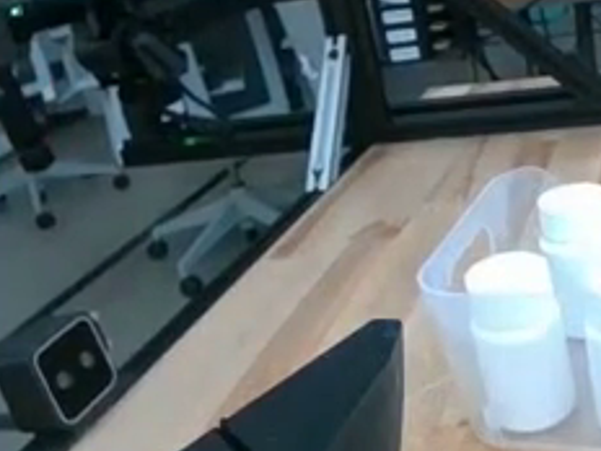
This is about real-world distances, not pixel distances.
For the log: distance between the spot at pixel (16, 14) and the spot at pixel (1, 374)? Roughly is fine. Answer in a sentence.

As the crow flies, the spot at pixel (16, 14) to the spot at pixel (1, 374) is 46 cm.

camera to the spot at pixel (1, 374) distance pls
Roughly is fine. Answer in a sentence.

The distance from the camera to the spot at pixel (1, 374) is 45 cm.

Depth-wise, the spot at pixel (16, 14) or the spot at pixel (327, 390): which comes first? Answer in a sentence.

Checking the spot at pixel (16, 14) against the spot at pixel (327, 390), the one with less depth is the spot at pixel (327, 390).

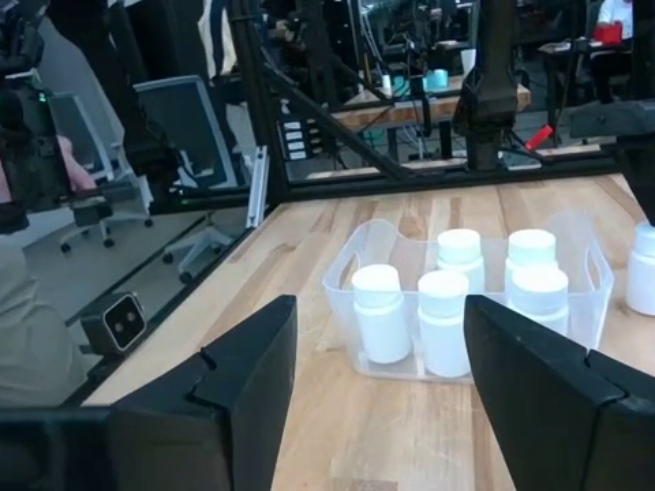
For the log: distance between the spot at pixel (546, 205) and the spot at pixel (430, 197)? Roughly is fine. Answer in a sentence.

As the crow flies, the spot at pixel (546, 205) to the spot at pixel (430, 197) is 18 cm.

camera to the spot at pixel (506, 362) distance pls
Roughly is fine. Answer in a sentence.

The distance from the camera to the spot at pixel (506, 362) is 8 cm.

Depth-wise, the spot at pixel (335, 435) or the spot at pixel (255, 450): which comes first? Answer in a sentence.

Checking the spot at pixel (335, 435) against the spot at pixel (255, 450), the one with less depth is the spot at pixel (255, 450).

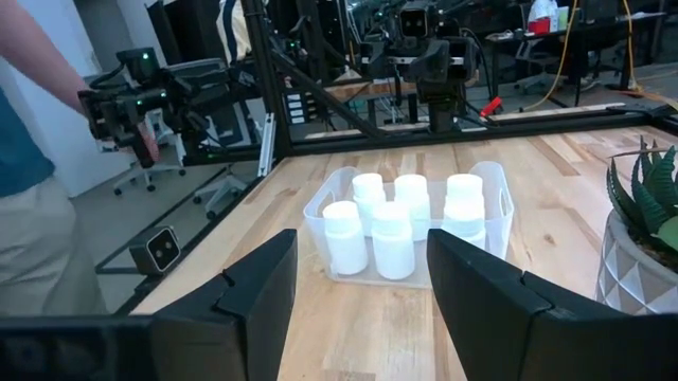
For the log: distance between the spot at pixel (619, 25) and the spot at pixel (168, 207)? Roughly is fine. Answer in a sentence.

As the crow flies, the spot at pixel (619, 25) to the spot at pixel (168, 207) is 453 cm.

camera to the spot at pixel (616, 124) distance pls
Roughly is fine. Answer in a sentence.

The distance from the camera to the spot at pixel (616, 124) is 65 cm.

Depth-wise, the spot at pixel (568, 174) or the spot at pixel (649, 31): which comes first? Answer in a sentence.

Checking the spot at pixel (568, 174) against the spot at pixel (649, 31), the one with less depth is the spot at pixel (568, 174).

